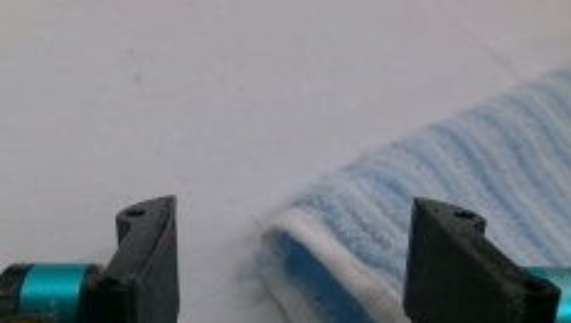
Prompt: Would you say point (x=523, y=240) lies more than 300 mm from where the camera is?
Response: No.

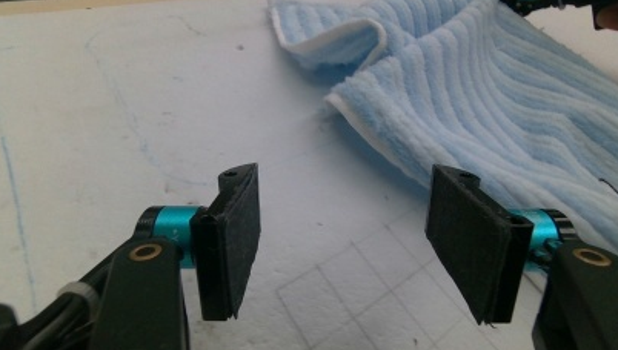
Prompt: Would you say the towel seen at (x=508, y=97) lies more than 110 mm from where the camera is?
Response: Yes.

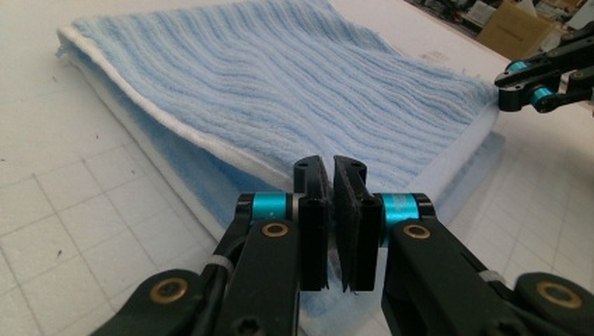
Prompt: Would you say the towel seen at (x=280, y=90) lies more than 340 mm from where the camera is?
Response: No.

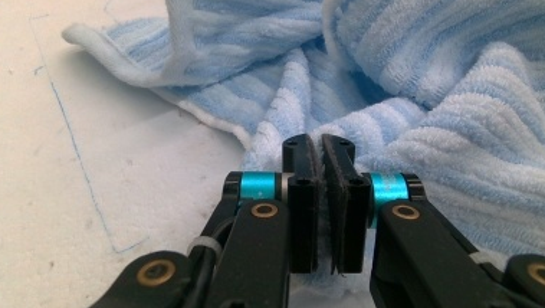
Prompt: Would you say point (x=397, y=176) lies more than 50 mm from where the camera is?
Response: Yes.

